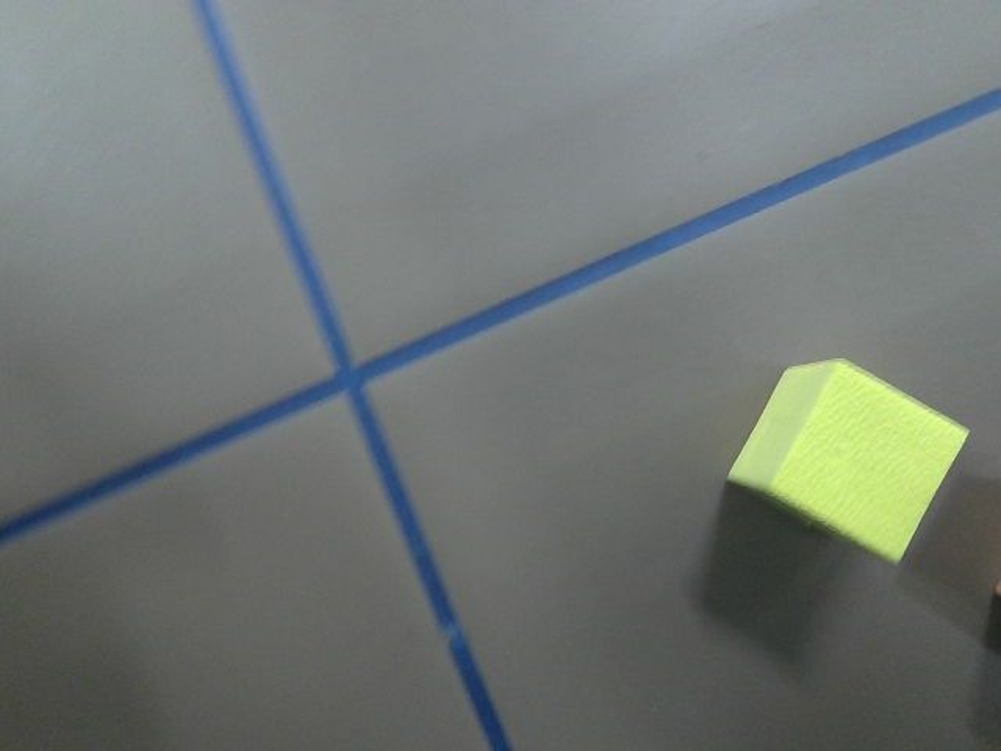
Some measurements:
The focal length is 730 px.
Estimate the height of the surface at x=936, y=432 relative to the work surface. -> It's 6.0 cm up.
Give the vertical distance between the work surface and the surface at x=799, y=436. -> Its height is 6.2 cm.
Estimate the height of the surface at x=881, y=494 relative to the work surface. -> It's 6.2 cm up.
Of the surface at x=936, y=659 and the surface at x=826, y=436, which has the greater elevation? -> It's the surface at x=826, y=436.
